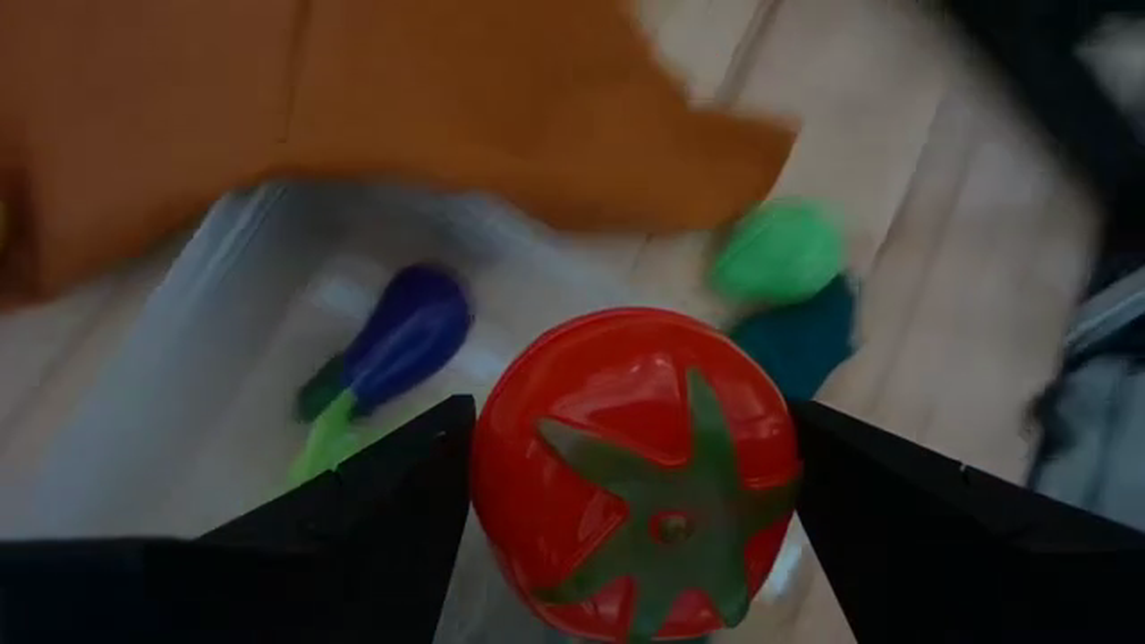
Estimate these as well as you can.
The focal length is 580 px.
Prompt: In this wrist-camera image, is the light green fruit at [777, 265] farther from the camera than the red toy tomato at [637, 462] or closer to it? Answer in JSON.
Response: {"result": "farther"}

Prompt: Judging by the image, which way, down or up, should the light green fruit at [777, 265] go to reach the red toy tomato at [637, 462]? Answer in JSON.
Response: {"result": "down"}

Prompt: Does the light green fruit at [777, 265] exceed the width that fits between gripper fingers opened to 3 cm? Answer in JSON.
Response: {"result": true}

